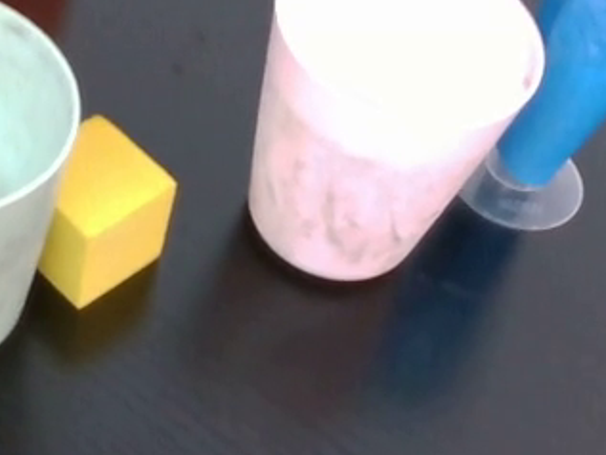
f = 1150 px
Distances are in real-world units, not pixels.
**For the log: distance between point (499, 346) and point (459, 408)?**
0.032 m.

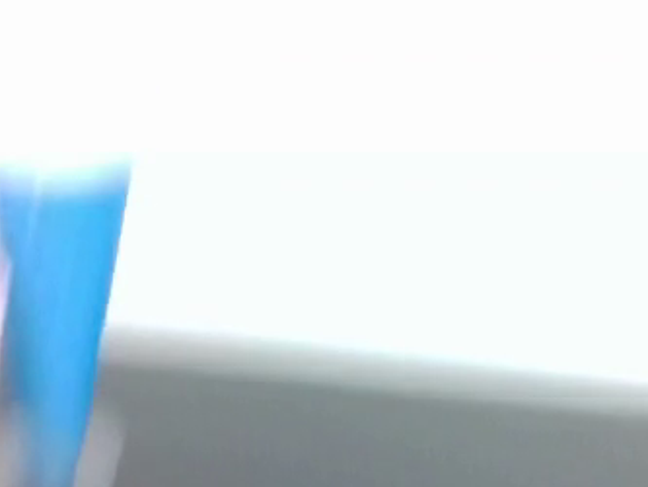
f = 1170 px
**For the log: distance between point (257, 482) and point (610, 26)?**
0.261 m.

